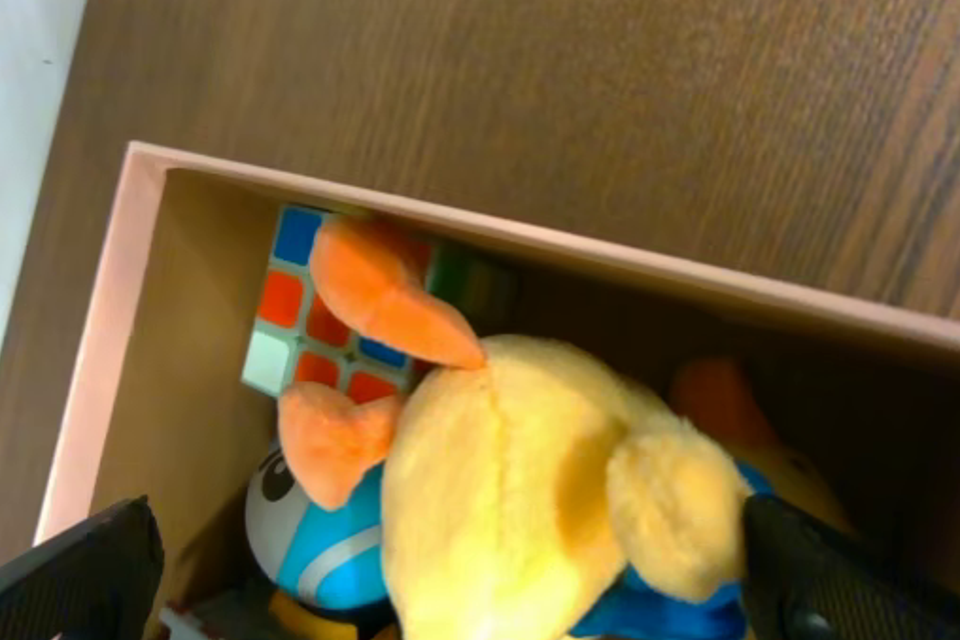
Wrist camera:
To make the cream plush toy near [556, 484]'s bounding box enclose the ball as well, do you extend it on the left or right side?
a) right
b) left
b)
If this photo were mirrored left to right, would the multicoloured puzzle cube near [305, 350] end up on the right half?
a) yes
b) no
a)
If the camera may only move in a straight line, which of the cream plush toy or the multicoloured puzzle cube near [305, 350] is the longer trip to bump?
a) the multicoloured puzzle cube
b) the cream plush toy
a)
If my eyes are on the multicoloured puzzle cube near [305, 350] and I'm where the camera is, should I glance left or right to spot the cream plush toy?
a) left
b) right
b)
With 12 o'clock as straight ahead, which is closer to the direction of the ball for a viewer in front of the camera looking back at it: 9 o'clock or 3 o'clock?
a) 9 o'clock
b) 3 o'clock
b)
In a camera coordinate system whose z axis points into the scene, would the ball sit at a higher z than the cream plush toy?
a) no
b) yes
b)
